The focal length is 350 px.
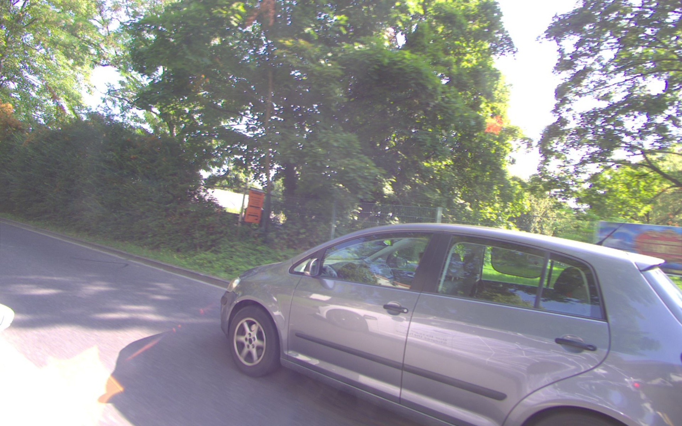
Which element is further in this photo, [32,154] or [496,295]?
[32,154]

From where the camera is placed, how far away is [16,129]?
15.2m

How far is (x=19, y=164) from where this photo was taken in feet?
45.8

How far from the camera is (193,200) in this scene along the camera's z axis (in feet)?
33.2

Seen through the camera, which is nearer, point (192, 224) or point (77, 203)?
point (192, 224)

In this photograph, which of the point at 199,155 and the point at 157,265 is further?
the point at 199,155

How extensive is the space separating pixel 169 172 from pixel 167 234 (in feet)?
5.38

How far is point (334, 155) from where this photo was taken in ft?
26.7

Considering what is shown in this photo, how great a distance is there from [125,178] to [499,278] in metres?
11.2

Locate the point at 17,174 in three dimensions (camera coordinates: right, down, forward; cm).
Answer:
(-1314, -187, 1417)

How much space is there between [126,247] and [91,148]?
4094mm

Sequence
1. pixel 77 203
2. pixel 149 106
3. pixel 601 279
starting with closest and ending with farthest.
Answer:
pixel 601 279
pixel 149 106
pixel 77 203

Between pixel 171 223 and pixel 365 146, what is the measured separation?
574 centimetres

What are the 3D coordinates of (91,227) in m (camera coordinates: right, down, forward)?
(-7.98, 0.13, 11.16)

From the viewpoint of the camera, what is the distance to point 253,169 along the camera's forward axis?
12.6 metres

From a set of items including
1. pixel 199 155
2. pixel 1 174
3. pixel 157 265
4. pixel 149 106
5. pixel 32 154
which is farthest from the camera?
pixel 1 174

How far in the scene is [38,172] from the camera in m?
13.0

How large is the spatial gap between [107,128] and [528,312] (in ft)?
42.0

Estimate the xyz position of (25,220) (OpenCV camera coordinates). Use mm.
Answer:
(-12072, -54, 13319)

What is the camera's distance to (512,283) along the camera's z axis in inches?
121

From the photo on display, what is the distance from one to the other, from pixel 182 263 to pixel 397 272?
6133 mm

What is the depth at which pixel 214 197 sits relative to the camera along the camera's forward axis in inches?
377

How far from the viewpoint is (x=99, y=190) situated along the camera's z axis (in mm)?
11126
